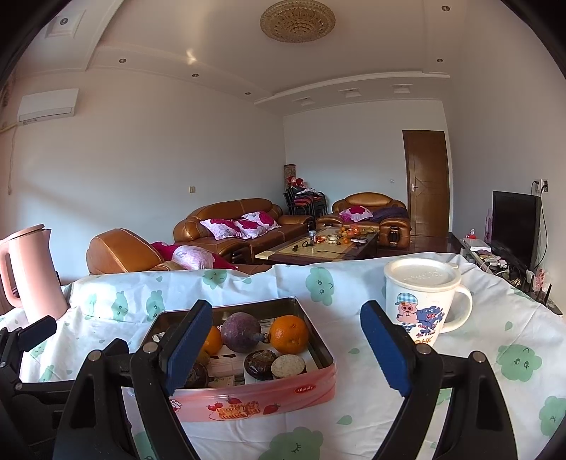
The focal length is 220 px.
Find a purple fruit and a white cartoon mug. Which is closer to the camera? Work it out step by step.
Purple fruit: pixel (240, 333), depth ≈ 23.2 cm
White cartoon mug: pixel (421, 288), depth ≈ 18.1 cm
Depths: 18.1 < 23.2
Closer: white cartoon mug
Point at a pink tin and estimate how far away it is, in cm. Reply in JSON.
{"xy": [311, 389], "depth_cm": 15.5}
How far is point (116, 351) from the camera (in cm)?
9.9
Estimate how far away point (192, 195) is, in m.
2.78
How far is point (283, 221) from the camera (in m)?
3.64
